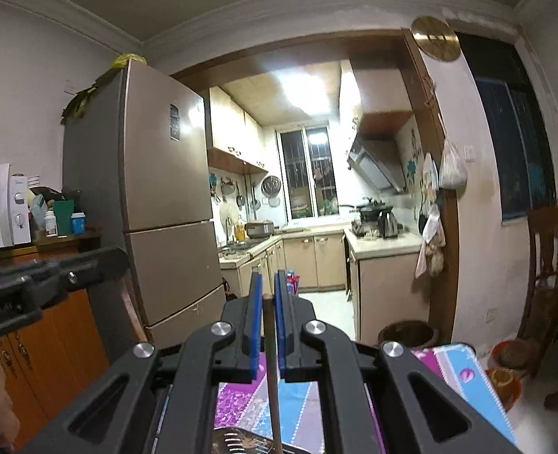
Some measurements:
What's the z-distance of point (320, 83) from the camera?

2.25 m.

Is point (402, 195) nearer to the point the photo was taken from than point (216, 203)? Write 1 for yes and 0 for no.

1

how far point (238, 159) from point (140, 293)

1.91 m.

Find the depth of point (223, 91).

2.15 m.

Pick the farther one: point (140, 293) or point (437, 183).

Point (437, 183).

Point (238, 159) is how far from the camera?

2.43 m.

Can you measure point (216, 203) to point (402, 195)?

1.89 m.

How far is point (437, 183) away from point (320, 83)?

1.72 m.

